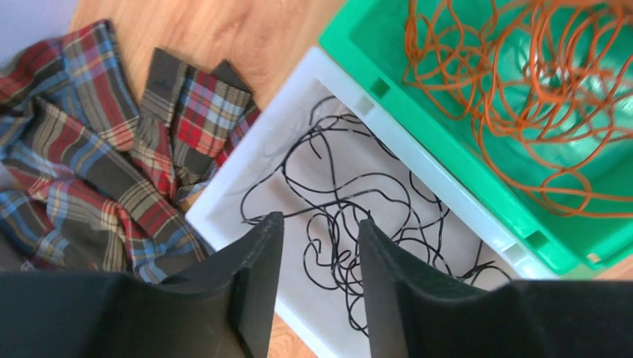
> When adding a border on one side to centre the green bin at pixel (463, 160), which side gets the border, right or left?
Right.
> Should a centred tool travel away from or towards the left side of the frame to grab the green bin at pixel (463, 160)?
Away from.
